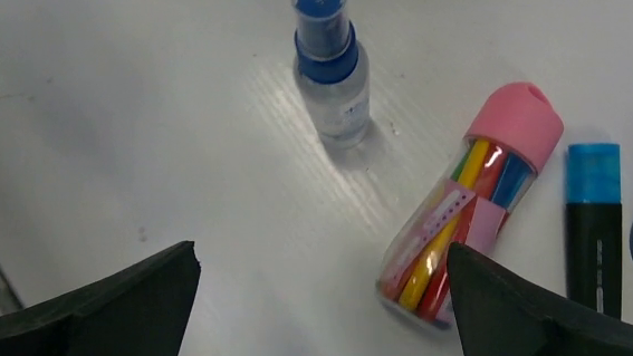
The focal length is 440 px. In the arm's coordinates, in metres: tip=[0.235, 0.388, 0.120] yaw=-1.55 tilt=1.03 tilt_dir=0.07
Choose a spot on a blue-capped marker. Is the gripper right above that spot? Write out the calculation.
Blue-capped marker: at (593, 228)
Where the gripper would land: (343, 259)
Offset right in the picture ~ 0.130 m
Offset up in the picture ~ 0.015 m
Picture right, in the arm's axes = (cos(yaw), sin(yaw)) = (cos(-1.55), sin(-1.55)) = (0.021, -1.000)
Picture up, in the arm's axes = (-sin(yaw), cos(yaw)) = (1.000, 0.021)
Move = offset right * picture right + offset up * picture up = 0.130 * (0.021, -1.000) + 0.015 * (1.000, 0.021) = (0.018, -0.130) m
Target = tip + move = (0.235, 0.388) + (0.018, -0.130) = (0.253, 0.258) m
Distance to move = sqrt(0.018**2 + (-0.130)**2) = 0.131 m
Lined up (within 0.02 m)? 0.131 >= 0.02, so no
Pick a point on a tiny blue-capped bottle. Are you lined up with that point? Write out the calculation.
Tiny blue-capped bottle: at (331, 71)
Where the gripper would land: (343, 259)
Offset right in the picture ~ 0.003 m
Offset up in the picture ~ 0.063 m
Picture right, in the arm's axes = (cos(yaw), sin(yaw)) = (cos(-1.55), sin(-1.55)) = (0.021, -1.000)
Picture up, in the arm's axes = (-sin(yaw), cos(yaw)) = (1.000, 0.021)
Move = offset right * picture right + offset up * picture up = 0.003 * (0.021, -1.000) + 0.063 * (1.000, 0.021) = (0.063, -0.002) m
Target = tip + move = (0.235, 0.388) + (0.063, -0.002) = (0.298, 0.386) m
Distance to move = sqrt(0.063**2 + (-0.002)**2) = 0.063 m
Lined up (within 0.02 m)? 0.063 >= 0.02, so no
